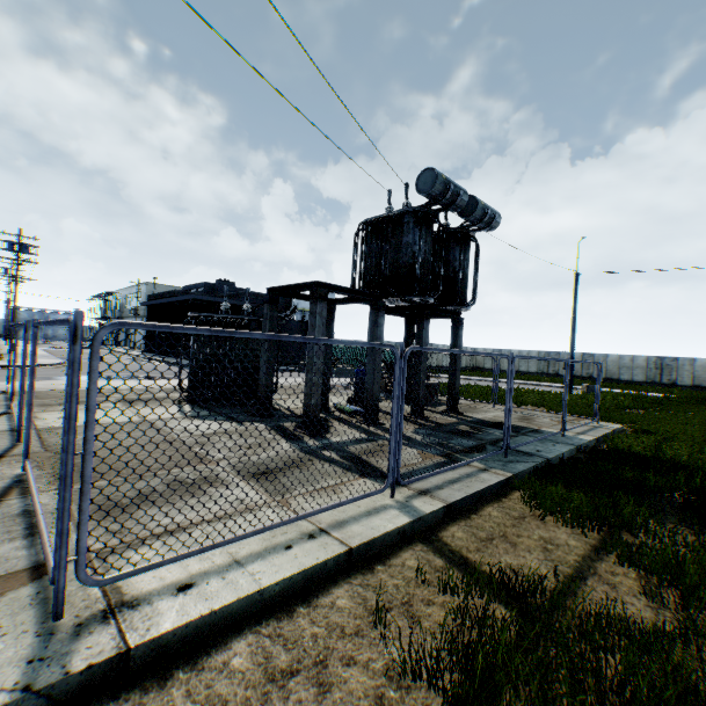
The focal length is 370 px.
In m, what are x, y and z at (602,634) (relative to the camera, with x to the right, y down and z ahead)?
(1.92, 2.17, 2.92)

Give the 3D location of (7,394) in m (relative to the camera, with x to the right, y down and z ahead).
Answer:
(-10.58, 1.26, 11.30)

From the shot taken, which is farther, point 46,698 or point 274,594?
point 274,594

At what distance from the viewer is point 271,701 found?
7.80 ft

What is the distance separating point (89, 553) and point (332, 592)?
2.30 m

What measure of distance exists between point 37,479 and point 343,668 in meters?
4.97

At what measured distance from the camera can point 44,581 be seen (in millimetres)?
3075

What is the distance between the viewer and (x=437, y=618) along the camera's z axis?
10.6ft

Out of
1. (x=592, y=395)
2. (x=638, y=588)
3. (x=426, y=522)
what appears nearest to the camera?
(x=638, y=588)

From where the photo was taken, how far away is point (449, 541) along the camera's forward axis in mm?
4537

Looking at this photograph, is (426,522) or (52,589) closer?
(52,589)

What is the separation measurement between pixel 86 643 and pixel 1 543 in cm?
192

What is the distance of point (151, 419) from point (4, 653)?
747cm

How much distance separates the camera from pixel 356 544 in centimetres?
400

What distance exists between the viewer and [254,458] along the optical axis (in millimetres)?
6691

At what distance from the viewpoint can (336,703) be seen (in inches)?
94.5

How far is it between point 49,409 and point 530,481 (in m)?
11.4

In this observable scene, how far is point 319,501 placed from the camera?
16.5ft

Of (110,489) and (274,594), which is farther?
(110,489)

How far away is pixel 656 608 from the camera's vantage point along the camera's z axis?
3.57m

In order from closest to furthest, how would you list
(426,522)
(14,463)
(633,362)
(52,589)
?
(52,589)
(426,522)
(14,463)
(633,362)

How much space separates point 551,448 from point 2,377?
2184 cm

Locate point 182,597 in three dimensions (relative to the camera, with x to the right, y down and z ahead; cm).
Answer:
(-137, 195, 300)
